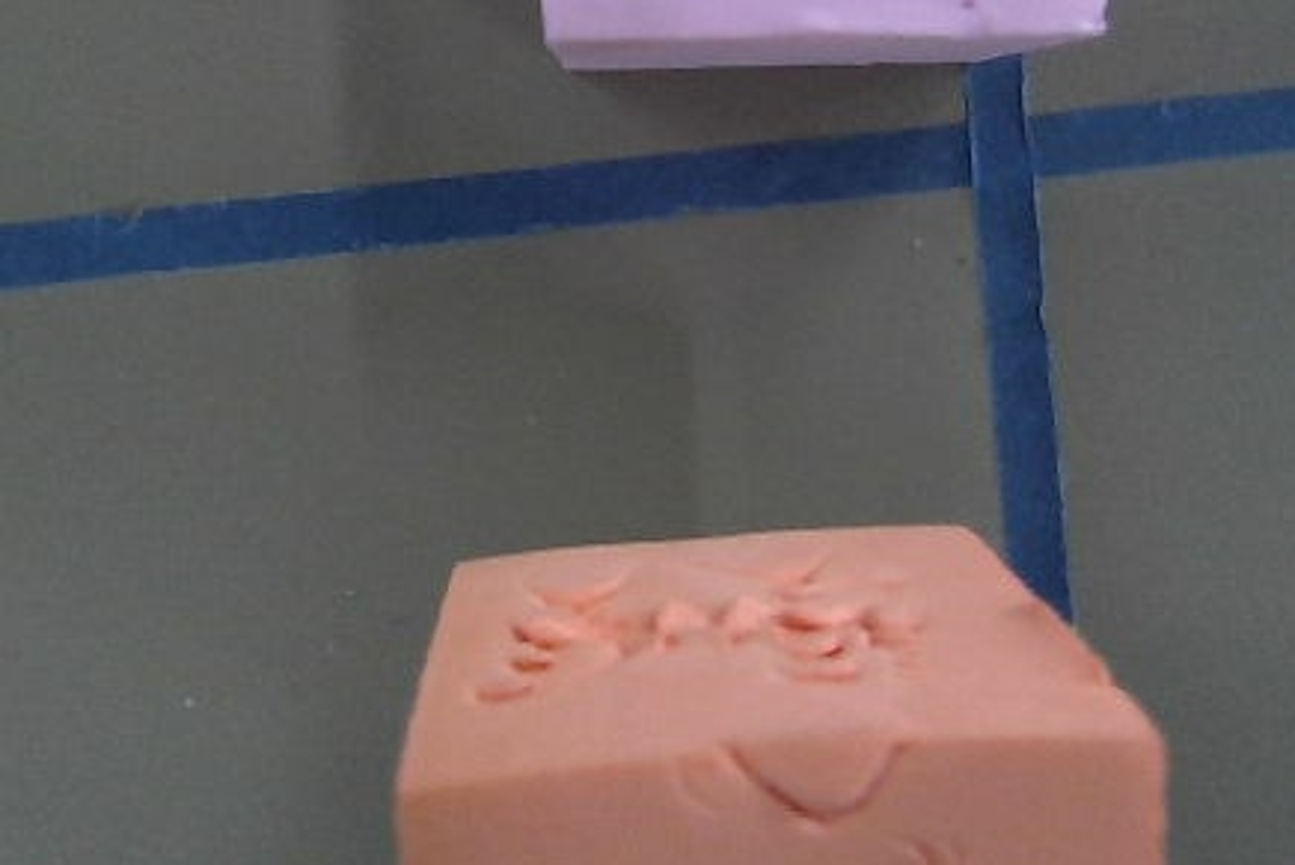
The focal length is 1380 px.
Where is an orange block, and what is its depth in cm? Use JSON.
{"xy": [782, 747], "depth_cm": 11.1}
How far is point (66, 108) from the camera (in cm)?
20.5
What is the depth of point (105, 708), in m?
0.212
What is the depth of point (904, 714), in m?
0.114
